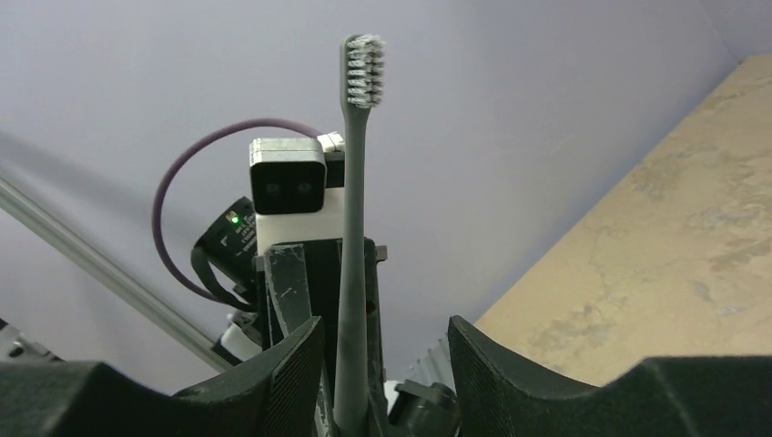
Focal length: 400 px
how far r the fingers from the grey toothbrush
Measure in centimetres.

9.3

